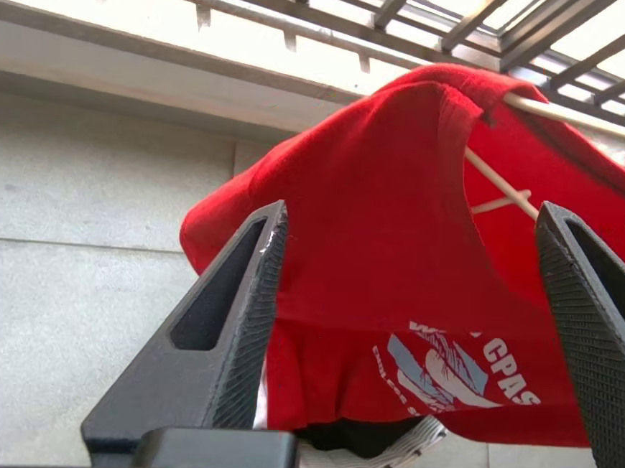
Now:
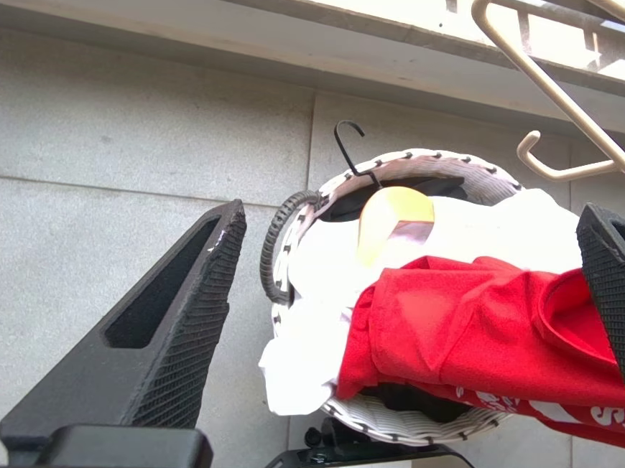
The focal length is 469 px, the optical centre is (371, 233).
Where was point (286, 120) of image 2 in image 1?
[207, 168]
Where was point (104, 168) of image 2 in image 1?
[8, 218]
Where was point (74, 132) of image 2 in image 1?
out of view
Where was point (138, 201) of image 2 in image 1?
[46, 252]
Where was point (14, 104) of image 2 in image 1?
out of view
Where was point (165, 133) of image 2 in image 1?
[78, 181]
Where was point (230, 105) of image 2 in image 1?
[148, 153]
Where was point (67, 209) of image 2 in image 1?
out of view
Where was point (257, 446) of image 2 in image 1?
out of view
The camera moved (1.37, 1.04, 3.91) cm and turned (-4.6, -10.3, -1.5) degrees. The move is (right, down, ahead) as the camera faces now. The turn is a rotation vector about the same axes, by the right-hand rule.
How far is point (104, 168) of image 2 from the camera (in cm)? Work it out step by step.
In image 1: (8, 218)
Lens distortion: too large to triangulate
Estimated depth ~ 78.5 cm
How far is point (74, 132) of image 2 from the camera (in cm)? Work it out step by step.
In image 1: out of view, so can't triangulate
Estimated depth ~ 77.9 cm
